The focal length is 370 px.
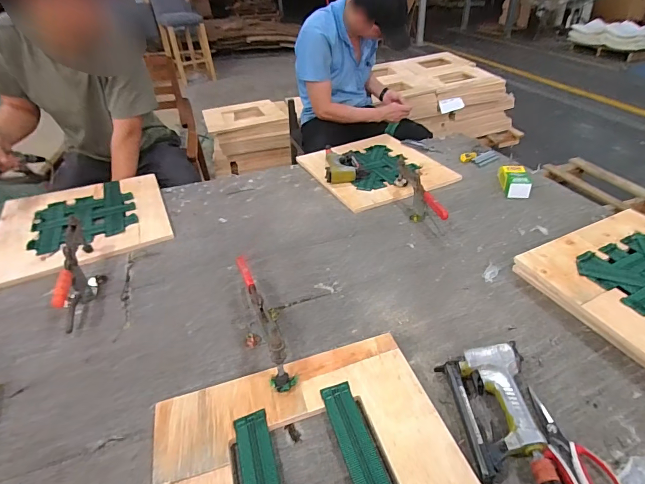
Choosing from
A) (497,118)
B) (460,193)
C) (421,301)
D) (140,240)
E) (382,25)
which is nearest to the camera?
(421,301)

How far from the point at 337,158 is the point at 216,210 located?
427mm

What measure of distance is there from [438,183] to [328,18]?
0.76m

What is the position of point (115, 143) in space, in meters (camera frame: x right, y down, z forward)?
(-0.644, -0.312, 1.248)

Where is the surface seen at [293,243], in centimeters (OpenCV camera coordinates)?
(-7.1, 0.4, 96.4)

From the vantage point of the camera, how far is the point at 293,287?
2.735ft

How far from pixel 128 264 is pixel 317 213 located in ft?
1.60

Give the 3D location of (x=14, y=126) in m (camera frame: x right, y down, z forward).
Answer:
(-0.898, -0.340, 1.196)

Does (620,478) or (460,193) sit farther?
(460,193)

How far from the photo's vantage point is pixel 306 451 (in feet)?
1.79

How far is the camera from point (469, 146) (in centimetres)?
136.5

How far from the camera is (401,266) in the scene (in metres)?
0.85

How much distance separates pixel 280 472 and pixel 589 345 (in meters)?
0.57

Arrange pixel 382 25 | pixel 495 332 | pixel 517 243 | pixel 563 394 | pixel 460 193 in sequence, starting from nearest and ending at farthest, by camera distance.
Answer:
1. pixel 563 394
2. pixel 495 332
3. pixel 517 243
4. pixel 460 193
5. pixel 382 25

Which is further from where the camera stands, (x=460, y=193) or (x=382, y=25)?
(x=382, y=25)

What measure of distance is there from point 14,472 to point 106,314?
0.963 feet

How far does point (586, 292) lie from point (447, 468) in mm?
432

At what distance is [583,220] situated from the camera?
0.94m

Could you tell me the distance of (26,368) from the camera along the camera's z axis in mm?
718

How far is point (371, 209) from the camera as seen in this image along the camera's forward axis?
1.07 m

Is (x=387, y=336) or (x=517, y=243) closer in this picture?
(x=387, y=336)

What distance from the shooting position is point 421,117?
7.562 ft

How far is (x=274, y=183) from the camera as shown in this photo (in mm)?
1247
